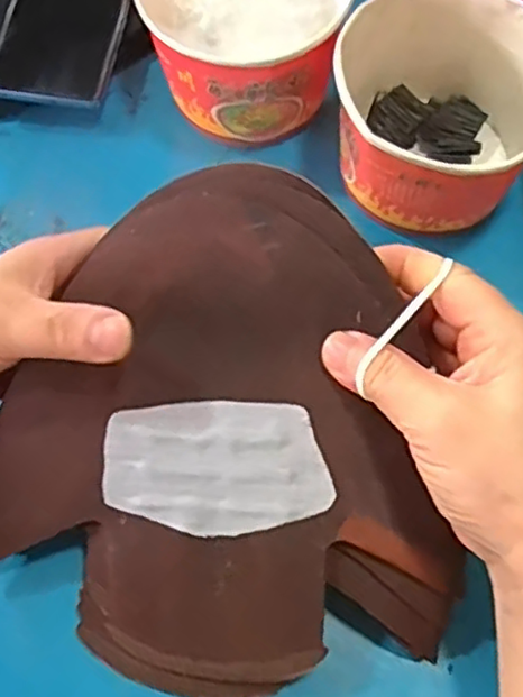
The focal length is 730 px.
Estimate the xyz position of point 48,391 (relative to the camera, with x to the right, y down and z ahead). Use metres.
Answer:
(-0.093, 0.018, 0.318)

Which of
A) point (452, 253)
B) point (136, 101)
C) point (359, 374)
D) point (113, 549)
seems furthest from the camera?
point (136, 101)

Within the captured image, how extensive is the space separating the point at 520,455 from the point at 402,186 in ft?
0.530

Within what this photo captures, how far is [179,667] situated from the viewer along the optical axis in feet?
1.047

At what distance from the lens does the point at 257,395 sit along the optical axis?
0.306 m

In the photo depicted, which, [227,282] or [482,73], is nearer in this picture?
[227,282]

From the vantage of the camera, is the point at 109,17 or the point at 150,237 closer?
the point at 150,237

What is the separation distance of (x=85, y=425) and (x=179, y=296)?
70mm

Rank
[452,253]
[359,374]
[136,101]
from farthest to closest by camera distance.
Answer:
[136,101] → [452,253] → [359,374]

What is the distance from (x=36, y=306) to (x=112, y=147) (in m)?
0.193

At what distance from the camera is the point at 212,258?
0.957 ft

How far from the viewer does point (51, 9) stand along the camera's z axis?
443 mm

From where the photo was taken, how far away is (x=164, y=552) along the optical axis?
0.314 metres

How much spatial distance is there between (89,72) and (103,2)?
0.055m

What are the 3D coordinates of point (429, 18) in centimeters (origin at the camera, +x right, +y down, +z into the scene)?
(9.3, -18.2, 39.3)

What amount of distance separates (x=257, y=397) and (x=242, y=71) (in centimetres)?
17.6

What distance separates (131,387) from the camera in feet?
1.017

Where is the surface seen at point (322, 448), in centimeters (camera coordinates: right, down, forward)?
(2.5, 4.0, 30.4)

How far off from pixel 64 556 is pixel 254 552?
99mm

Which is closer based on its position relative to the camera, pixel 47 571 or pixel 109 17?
pixel 47 571

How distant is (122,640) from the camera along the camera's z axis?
1.063 feet

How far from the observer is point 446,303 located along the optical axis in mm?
287

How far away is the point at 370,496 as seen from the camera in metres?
0.304
